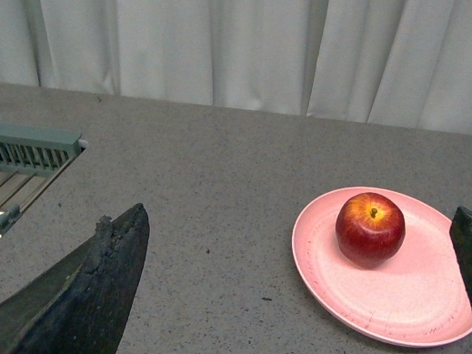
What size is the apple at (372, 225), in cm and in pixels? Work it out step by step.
Actual size ≈ 8.2 cm
Opposite edges: (344, 254), (394, 204)
Apparent size = √((394 − 344)² + (254 − 204)²) = 71 px
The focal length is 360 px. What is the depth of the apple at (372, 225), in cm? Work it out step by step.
Depth = focal length × actual size ÷ apparent size = 360 × 8.2 ÷ 71 = 41.6 cm
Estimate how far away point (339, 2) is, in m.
0.620
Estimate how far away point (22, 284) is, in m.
0.396
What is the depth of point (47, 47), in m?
0.772
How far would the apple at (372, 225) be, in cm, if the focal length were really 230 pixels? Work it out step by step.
Depth = focal length × actual size ÷ apparent size = 230 × 8.2 ÷ 71 = 26.6 cm
